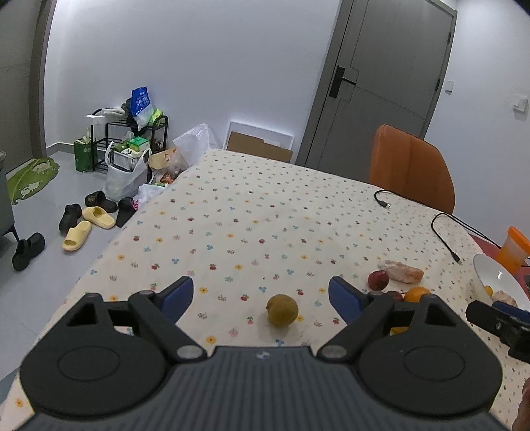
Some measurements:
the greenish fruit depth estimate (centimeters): 19.4
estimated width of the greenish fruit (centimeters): 2.6
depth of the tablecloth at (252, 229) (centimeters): 31.3
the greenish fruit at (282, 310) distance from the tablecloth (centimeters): 13.8
